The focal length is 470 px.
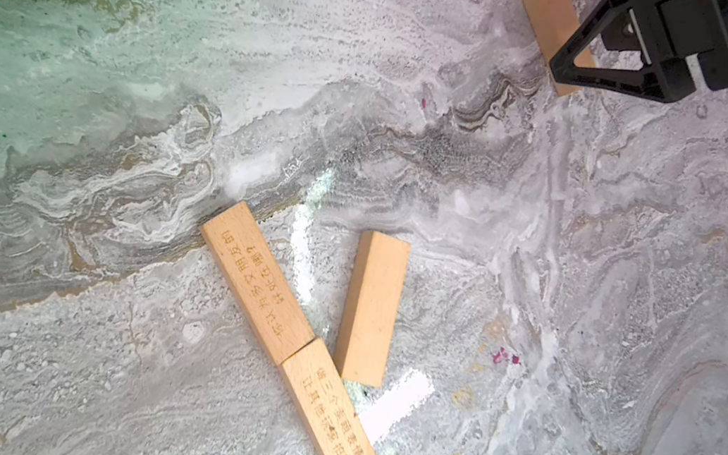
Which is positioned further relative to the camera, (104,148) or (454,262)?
(454,262)

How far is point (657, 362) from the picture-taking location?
380 millimetres

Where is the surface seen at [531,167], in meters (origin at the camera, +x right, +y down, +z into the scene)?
(0.107, -0.038, 0.337)

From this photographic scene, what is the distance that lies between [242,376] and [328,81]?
0.158 meters

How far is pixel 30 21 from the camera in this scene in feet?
0.646

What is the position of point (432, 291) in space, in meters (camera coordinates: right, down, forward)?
(0.038, 0.035, 0.294)

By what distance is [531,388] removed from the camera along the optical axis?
32.4 cm

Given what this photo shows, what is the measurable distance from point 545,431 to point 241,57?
28.4 cm

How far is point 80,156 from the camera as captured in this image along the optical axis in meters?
0.204

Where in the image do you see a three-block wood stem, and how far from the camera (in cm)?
[327,417], 24.1 cm

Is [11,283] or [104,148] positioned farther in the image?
[104,148]

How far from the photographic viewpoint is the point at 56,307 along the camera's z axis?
0.195m

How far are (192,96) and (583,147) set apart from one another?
0.270m

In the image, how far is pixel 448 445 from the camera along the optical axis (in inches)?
11.52

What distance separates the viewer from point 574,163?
0.356m

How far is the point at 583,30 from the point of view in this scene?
0.969ft

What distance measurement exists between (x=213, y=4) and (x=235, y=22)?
0.014 m

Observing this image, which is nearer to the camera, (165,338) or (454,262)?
(165,338)
